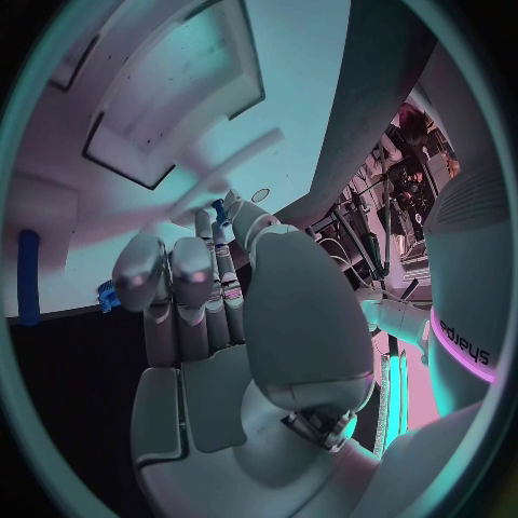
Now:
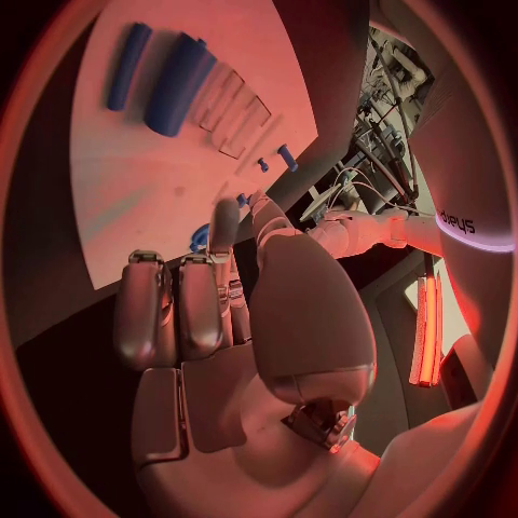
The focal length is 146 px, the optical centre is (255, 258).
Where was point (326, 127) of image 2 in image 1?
[320, 186]
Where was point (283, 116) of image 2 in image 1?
[282, 135]
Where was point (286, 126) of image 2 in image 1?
[279, 159]
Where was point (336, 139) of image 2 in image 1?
[321, 202]
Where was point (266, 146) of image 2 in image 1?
[235, 180]
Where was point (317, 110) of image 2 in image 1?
[324, 157]
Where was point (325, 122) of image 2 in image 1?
[322, 178]
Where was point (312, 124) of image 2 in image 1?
[310, 174]
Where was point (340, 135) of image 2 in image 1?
[327, 199]
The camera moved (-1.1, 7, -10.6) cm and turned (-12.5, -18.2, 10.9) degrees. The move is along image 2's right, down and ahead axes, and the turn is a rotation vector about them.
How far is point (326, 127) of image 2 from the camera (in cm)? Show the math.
Same point in image 1: (320, 186)
Lens distortion: too large to triangulate
Depth by eye ≈ 27.5 cm
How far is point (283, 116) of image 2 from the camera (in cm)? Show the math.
Same point in image 1: (282, 135)
Lens distortion: too large to triangulate
Depth by eye ≈ 17.5 cm
